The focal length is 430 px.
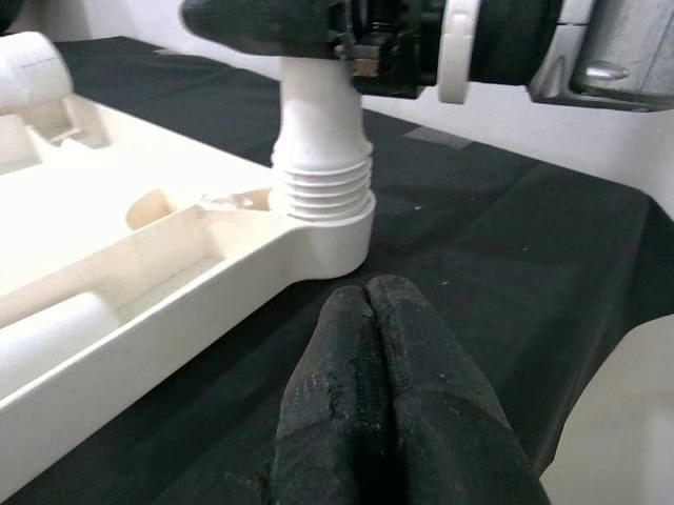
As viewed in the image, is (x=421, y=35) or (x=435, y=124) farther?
(x=435, y=124)

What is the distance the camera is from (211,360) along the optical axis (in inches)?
7.60

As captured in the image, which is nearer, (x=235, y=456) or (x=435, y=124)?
(x=235, y=456)

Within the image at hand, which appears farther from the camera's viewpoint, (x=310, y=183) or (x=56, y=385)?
(x=310, y=183)

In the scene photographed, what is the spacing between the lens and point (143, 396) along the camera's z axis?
17.8cm

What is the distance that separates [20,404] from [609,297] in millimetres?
284

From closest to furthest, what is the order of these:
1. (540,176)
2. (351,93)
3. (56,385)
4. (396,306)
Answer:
(396,306)
(56,385)
(351,93)
(540,176)

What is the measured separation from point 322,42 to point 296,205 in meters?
0.080

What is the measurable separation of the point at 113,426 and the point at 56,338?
1.62 inches

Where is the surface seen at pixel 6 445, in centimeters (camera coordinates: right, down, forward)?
(-10.8, 6.2, 13.8)

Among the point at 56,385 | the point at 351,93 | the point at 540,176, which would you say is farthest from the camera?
the point at 540,176

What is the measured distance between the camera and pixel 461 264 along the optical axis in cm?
26.4

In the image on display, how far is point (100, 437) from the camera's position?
16.4 centimetres

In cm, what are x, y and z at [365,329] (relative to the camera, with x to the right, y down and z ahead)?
(0.4, 1.3, 7.4)

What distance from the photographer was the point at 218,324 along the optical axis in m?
0.199

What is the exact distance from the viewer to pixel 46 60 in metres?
0.353

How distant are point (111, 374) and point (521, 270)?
22.3 centimetres

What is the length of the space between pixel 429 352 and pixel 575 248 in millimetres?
258

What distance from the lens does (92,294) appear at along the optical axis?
18.2cm

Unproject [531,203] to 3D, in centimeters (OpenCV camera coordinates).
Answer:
(14.4, -3.8, 33.0)

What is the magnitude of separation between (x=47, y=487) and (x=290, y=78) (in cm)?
17.9

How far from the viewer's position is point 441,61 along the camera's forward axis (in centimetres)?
15.7

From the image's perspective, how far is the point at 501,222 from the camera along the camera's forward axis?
30.6 centimetres
